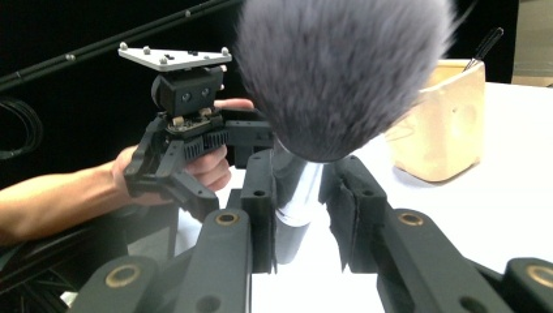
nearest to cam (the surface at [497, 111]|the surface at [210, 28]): surface at [497, 111]
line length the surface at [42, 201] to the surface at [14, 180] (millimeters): 445
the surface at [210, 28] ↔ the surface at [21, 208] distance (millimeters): 518
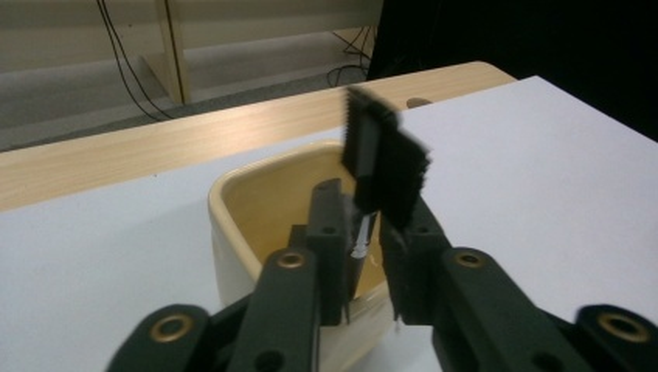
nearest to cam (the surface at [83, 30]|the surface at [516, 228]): surface at [516, 228]
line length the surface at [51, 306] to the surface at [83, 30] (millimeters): 1182
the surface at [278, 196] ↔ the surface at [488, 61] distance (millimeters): 1255
